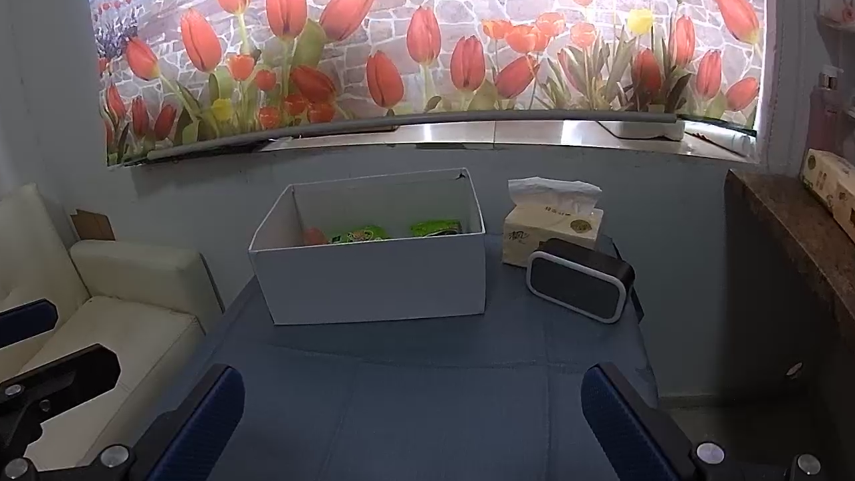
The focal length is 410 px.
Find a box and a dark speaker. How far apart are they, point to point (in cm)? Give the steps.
Box: pixel (399, 277), depth ≈ 49.0 cm
Dark speaker: pixel (584, 281), depth ≈ 46.9 cm
Difference in the image plane ≈ 22.6 cm
Depth difference = 49.0 - 46.9 = 2.1 cm
Total distance = √(difference in the image plane² + depth difference²) = √(22.6² + 2.1²) = 22.7 cm
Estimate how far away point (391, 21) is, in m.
0.60
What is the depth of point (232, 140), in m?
0.74
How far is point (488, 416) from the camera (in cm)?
38.6
